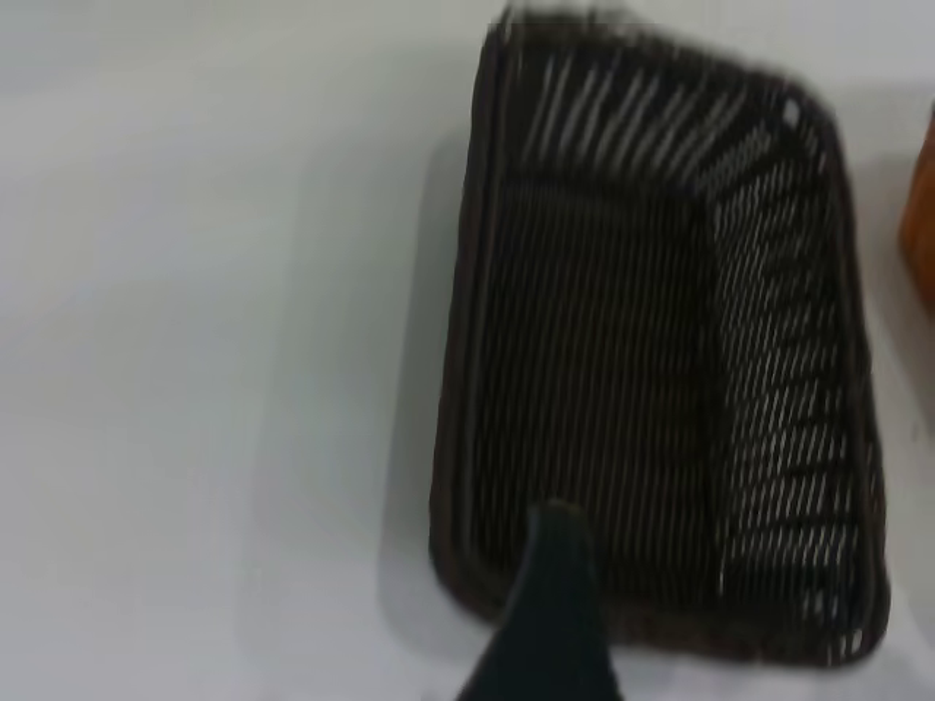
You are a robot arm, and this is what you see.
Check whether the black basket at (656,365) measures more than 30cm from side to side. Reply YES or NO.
NO.
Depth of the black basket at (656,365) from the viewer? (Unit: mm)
I'd estimate 493mm.
